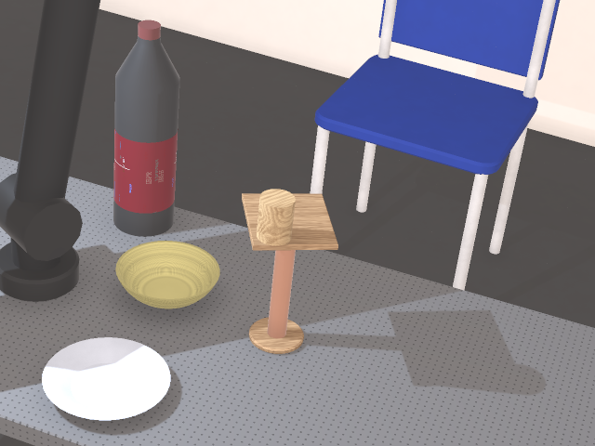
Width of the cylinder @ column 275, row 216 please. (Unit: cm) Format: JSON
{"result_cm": 4}

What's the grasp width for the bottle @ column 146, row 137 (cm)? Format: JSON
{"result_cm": 9}

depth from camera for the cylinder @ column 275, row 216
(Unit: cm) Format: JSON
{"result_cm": 139}

